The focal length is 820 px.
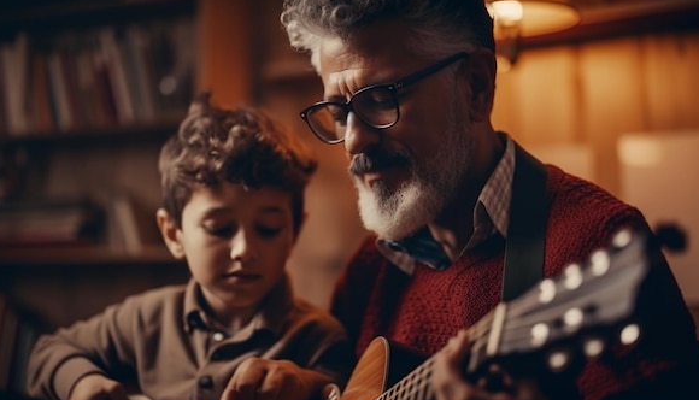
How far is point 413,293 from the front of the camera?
1.00m

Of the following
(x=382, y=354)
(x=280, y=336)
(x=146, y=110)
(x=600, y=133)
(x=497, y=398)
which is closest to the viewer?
(x=497, y=398)

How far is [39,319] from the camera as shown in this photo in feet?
7.75

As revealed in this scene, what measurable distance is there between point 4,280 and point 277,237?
1.69 m

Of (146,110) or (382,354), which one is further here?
(146,110)

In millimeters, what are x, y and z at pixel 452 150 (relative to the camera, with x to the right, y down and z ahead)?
(112, -54, 893)

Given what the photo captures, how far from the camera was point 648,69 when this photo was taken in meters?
1.79

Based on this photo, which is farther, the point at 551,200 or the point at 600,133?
the point at 600,133

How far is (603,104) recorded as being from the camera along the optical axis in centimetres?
182

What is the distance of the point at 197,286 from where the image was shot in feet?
3.55

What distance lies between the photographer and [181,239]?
1091mm

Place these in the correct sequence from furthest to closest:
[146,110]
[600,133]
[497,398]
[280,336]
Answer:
[146,110] → [600,133] → [280,336] → [497,398]

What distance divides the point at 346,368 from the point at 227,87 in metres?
1.28

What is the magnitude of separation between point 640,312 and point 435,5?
14.7 inches

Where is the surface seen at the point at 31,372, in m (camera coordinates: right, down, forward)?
(-0.44, 0.24, 1.14)

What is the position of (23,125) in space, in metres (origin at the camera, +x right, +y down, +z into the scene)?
(-0.91, -0.21, 2.30)

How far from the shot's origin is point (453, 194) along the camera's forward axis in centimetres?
92

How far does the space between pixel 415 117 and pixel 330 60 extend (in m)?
0.12

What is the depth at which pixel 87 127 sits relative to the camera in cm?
225

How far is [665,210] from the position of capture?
169cm

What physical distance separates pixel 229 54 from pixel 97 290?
0.77 metres

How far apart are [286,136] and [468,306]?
38 centimetres
